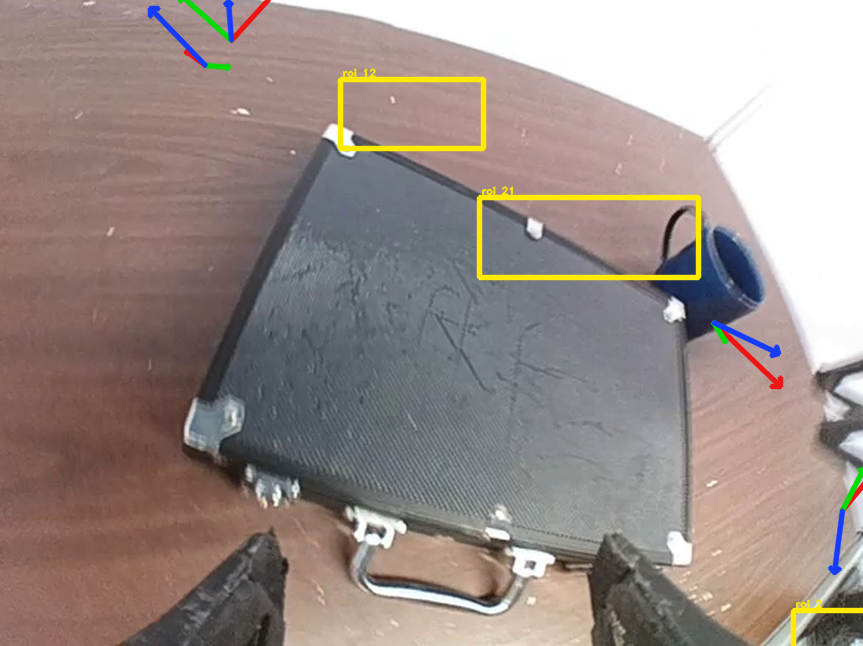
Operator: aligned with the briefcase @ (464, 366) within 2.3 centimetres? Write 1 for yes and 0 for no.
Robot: 0
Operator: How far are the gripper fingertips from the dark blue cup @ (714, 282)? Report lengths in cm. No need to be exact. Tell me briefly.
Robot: Close to 39 centimetres.
